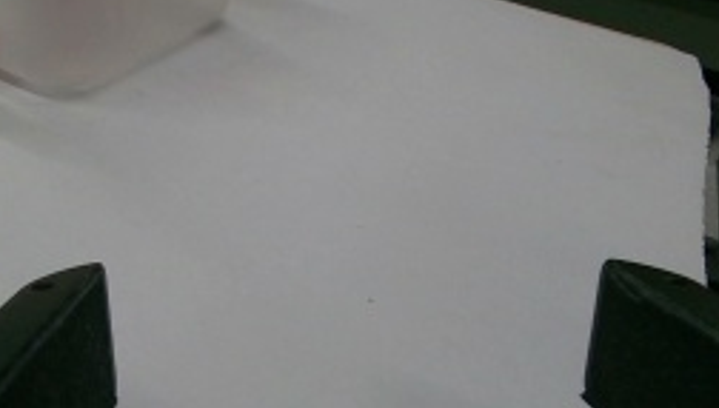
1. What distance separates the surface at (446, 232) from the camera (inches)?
Around 9.1 in.
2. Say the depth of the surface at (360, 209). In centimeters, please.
Around 23.3 cm.
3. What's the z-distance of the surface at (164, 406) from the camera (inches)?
Around 6.0 in.
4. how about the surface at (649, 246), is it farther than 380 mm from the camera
No.
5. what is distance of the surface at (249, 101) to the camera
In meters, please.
Around 0.282 m.
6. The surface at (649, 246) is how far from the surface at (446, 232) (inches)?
Around 3.2 in.
